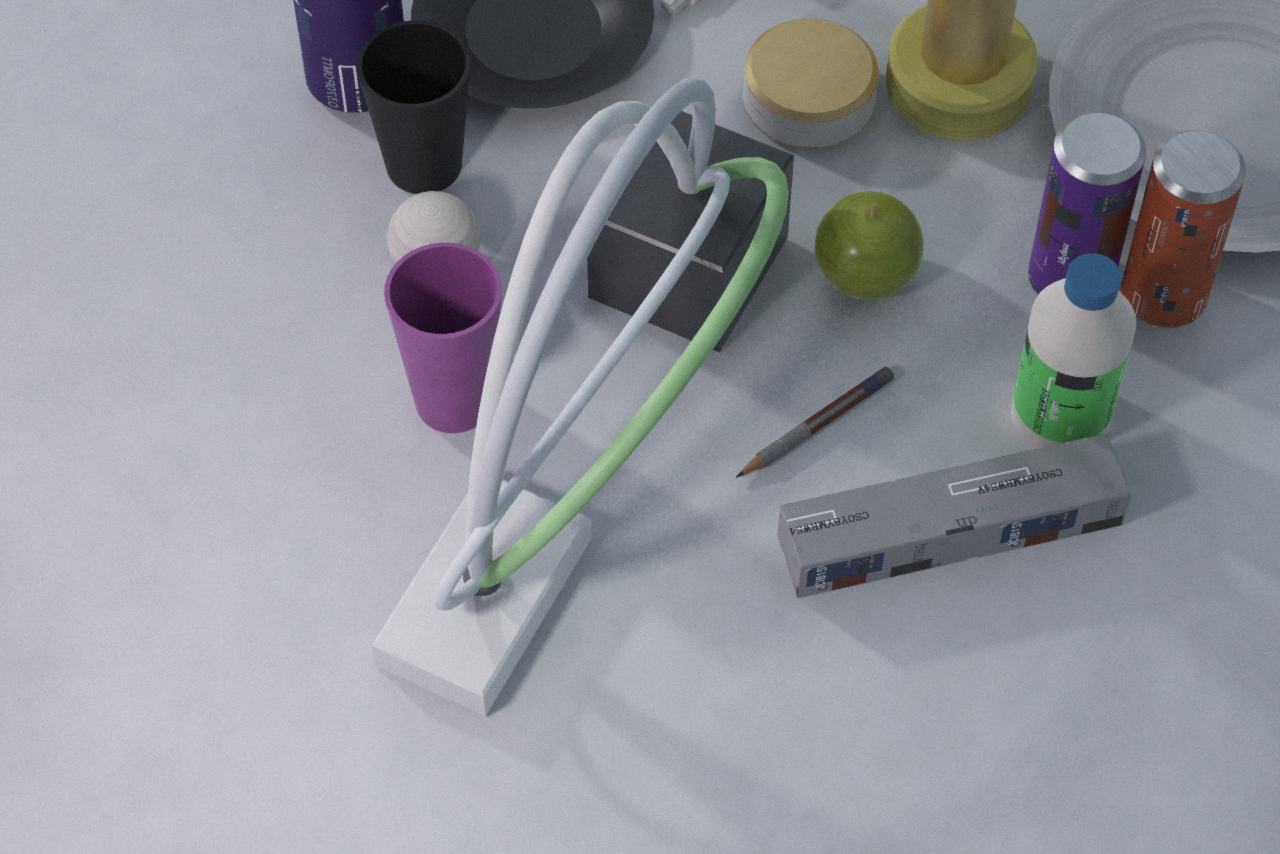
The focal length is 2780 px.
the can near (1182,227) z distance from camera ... 1.60 meters.
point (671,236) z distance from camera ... 1.62 meters.
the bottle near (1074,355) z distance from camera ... 1.56 meters.
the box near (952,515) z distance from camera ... 1.58 meters.
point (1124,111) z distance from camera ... 1.78 meters.
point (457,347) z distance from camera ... 1.56 meters.
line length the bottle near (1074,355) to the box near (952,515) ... 0.11 meters.
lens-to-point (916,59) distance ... 1.76 meters.
